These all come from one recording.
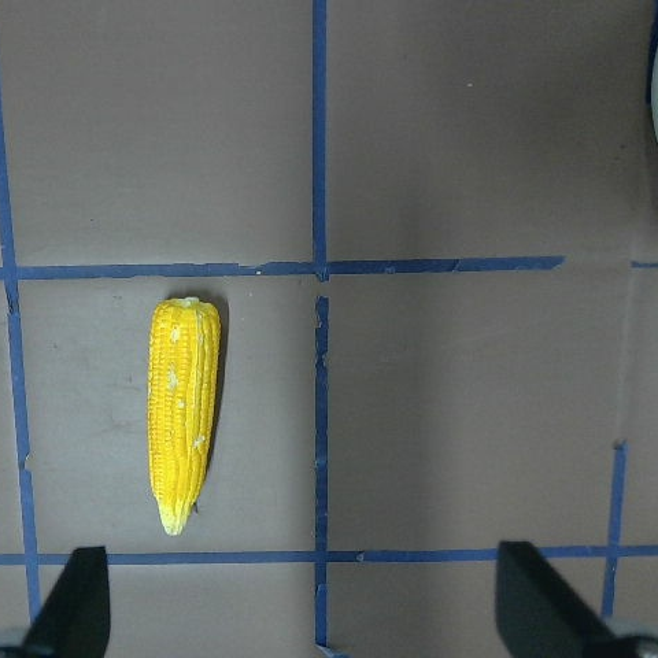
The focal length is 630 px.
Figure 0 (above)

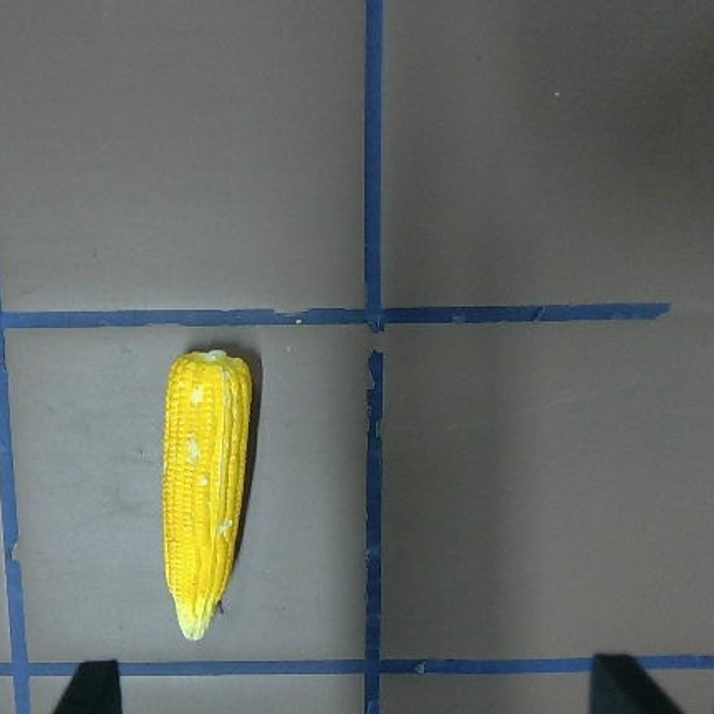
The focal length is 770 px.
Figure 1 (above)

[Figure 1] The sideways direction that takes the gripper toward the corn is left.
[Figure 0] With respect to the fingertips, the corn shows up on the left side of the frame.
